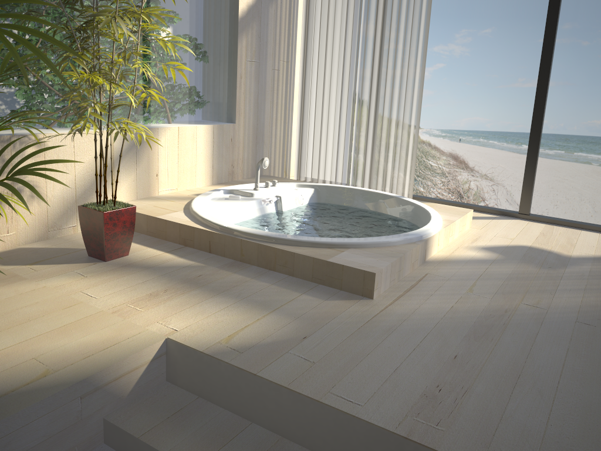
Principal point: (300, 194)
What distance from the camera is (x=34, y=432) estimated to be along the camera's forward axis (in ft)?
4.86

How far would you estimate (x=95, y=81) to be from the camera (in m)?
2.48

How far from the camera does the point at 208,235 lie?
9.20 feet

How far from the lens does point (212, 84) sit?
3.93 meters

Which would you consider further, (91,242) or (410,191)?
(410,191)

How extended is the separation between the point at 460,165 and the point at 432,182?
0.86 m

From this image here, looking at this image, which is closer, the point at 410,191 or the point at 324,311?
the point at 324,311

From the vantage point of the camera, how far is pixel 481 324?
83.7 inches

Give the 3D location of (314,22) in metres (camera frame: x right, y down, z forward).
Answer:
(0.13, -1.51, 4.58)

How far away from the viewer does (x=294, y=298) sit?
2282mm

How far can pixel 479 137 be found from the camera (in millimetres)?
13590

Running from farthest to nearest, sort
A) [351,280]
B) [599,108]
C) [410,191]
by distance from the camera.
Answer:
[599,108] > [410,191] > [351,280]

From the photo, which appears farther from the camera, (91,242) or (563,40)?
(563,40)

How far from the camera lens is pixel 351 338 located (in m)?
1.95

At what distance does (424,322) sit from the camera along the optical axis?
2119mm

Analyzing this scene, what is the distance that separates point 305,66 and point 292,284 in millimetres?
2747

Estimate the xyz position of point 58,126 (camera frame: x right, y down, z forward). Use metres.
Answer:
(-1.36, -0.38, 2.93)

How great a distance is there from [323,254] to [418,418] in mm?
1099

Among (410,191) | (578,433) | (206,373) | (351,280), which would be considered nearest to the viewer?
(578,433)

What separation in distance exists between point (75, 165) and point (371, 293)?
186 centimetres

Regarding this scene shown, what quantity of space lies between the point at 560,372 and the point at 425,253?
3.71ft

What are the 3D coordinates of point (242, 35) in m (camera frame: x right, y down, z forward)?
(-0.45, -1.24, 4.06)

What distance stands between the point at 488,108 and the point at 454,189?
228cm
